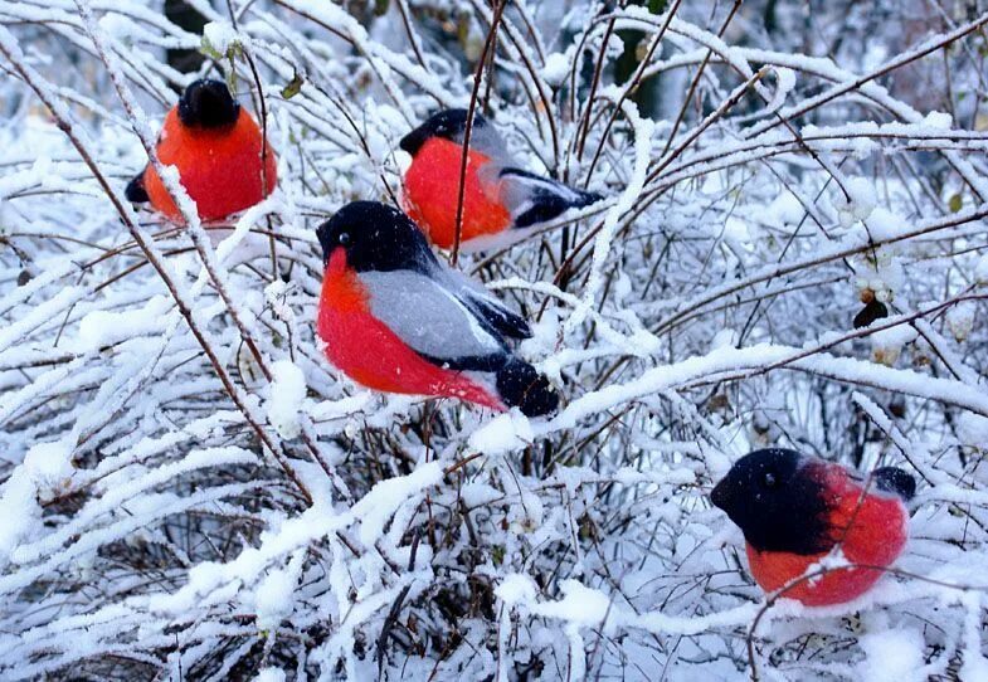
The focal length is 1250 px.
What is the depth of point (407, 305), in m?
0.59
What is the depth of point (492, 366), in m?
0.58
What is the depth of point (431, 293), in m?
0.60
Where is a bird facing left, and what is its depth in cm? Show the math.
Location: (418, 317)
Endpoints: (317, 232), (549, 413)
Span in the image = sqrt((549 - 317)**2 + (413 - 232)**2) = 294 px
Physical span ~ 14.0 cm
Depth = focal length * physical span / span in the image = 1250 * 14.0 / 294 = 59.5 cm
